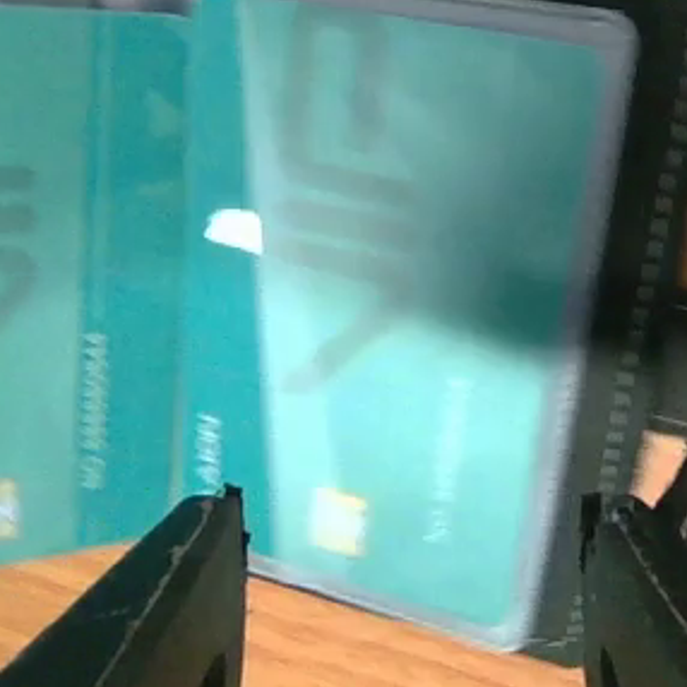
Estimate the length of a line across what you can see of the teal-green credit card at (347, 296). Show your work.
Actual size: about 5.6 cm
Opposite edges: (186, 270), (579, 334)
Apparent size = sqrt((579 - 186)^2 + (334 - 270)^2) = 398 px
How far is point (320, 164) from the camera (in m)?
0.125
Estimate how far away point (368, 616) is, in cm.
15.6
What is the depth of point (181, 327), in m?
0.139
